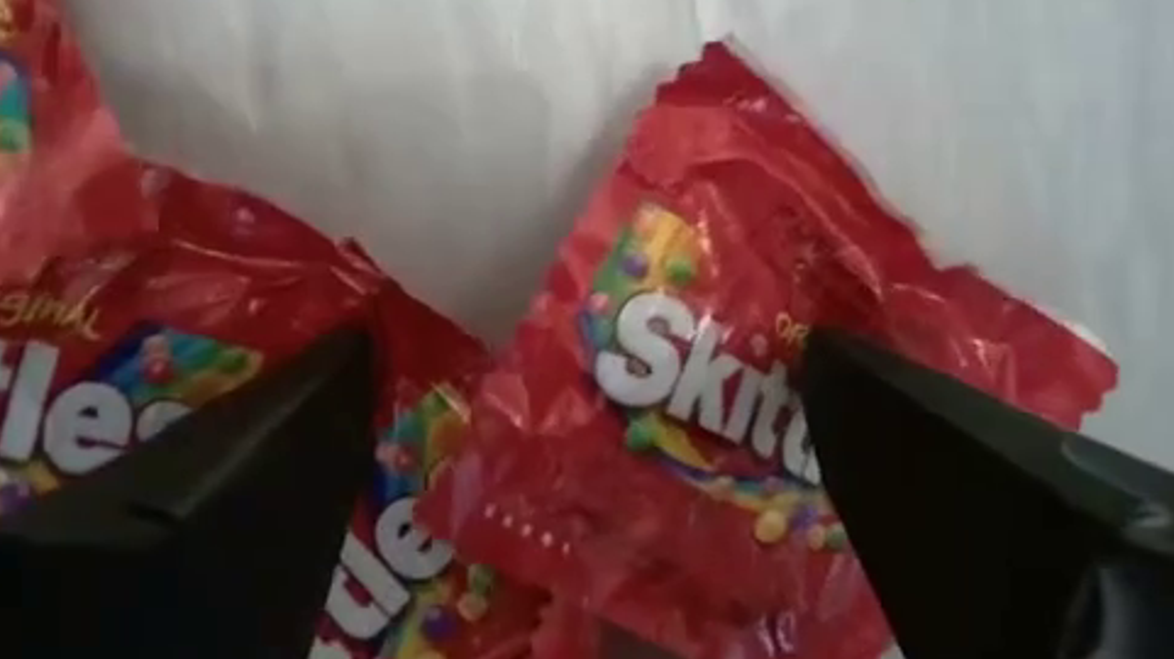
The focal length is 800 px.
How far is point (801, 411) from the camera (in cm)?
10.5
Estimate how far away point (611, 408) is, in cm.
9.9
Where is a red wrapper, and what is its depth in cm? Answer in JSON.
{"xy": [640, 457], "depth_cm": 10.0}
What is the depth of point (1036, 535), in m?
0.066
